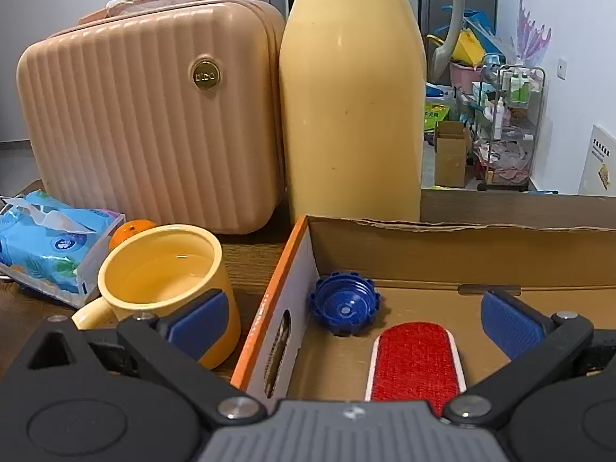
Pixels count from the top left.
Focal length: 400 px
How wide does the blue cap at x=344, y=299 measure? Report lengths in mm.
Close to 53 mm.
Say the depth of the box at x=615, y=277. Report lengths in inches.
Roughly 12.4 in from the viewpoint.
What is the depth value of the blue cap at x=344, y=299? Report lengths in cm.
It's about 30.3 cm away.
